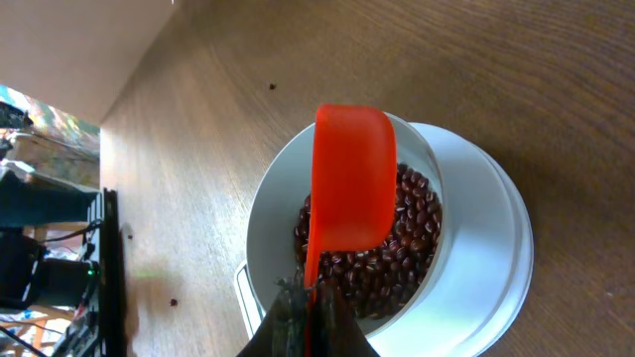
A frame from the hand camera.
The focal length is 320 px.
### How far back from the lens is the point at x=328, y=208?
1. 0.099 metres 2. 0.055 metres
1. 0.099 metres

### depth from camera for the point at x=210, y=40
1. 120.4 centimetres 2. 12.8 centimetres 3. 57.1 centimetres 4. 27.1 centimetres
3. 57.1 centimetres

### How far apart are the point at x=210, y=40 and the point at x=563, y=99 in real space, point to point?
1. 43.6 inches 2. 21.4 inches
2. 21.4 inches

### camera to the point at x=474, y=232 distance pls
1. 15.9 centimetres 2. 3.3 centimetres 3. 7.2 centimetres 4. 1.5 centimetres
1. 15.9 centimetres

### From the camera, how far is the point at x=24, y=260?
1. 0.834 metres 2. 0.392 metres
2. 0.392 metres

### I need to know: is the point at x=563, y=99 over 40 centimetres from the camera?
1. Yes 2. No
2. No

